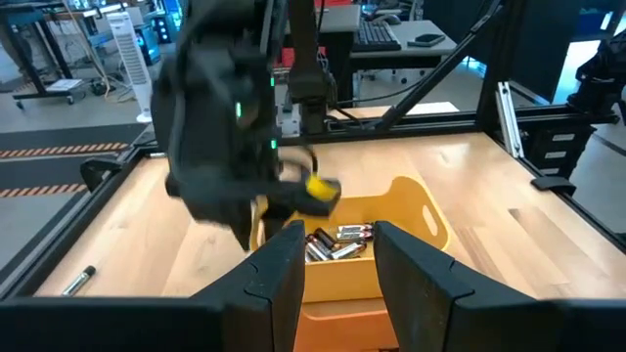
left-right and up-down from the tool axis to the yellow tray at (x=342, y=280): right: 1.6 cm / down: 14.5 cm
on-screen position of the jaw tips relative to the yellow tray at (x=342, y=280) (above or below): above
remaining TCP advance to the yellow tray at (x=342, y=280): 16.3 cm
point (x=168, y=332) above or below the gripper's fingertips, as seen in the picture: below
